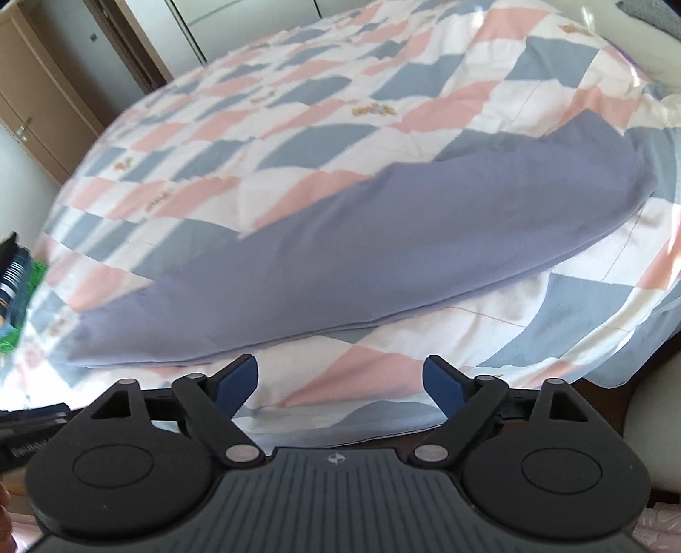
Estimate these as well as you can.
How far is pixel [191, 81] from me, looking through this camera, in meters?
Approximately 1.004 m.

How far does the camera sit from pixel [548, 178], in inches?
Approximately 11.7 in.

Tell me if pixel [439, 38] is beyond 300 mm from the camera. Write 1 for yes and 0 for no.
1

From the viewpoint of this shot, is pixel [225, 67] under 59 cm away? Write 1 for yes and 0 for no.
0

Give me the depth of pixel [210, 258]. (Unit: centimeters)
Approximately 41.3 cm.

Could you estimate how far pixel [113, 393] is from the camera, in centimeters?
Approximately 7.4 cm.

